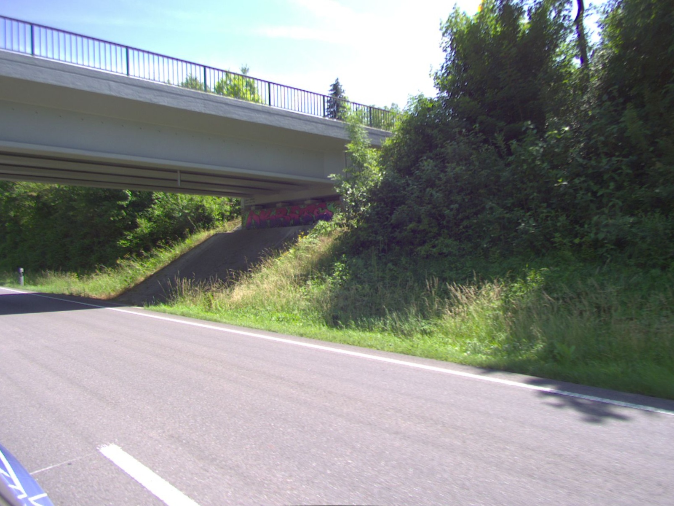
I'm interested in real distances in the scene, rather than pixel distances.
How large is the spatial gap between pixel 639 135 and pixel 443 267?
510 cm

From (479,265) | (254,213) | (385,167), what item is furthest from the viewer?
(254,213)

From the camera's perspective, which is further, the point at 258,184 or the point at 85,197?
the point at 85,197

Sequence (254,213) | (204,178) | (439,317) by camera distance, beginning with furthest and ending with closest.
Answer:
(254,213), (204,178), (439,317)

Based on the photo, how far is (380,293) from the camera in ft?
36.9

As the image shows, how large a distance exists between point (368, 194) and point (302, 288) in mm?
3745

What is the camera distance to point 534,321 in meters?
7.37

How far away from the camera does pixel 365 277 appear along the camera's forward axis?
1198cm

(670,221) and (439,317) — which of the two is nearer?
(439,317)

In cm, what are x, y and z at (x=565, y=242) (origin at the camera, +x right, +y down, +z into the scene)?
(559, -26, 1031)

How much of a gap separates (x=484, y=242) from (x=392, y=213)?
11.0ft

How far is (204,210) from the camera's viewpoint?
26504 millimetres

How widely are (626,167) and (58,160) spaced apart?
18026 millimetres

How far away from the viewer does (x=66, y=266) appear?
1322 inches

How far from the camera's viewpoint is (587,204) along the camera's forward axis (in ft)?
31.4

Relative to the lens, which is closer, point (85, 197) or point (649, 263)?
point (649, 263)

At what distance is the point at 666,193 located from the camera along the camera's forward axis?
338 inches

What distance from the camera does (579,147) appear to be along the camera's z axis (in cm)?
1084

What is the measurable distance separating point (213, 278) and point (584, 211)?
14.6 m

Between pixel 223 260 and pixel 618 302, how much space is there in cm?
1638

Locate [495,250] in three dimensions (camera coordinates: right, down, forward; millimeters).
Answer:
(4045, -52, 10735)

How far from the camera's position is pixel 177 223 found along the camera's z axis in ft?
85.7

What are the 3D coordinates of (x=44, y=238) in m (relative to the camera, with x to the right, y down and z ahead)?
(-24.40, -1.22, 35.09)
